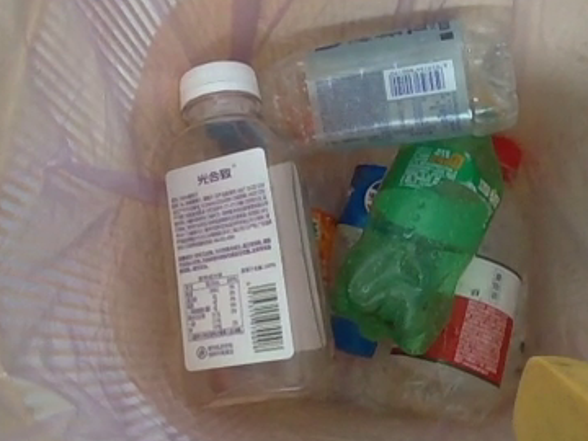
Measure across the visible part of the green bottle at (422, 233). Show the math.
Real size ≈ 6.0 cm
Edge pixels: (370, 210), (473, 257)
Apparent size = √((473 − 370)² + (257 − 210)²) = 113 px
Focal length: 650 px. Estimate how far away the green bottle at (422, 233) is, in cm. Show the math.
Distance from the camera = focal length × real size ÷ apparent size = 650 × 6.0 ÷ 113 = 34.5 cm
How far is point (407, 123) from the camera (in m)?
0.317
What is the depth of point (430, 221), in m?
0.334
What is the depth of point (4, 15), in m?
0.195
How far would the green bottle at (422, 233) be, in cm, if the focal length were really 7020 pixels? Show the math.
Distance from the camera = focal length × real size ÷ apparent size = 7020 × 6.0 ÷ 113 = 372.7 cm
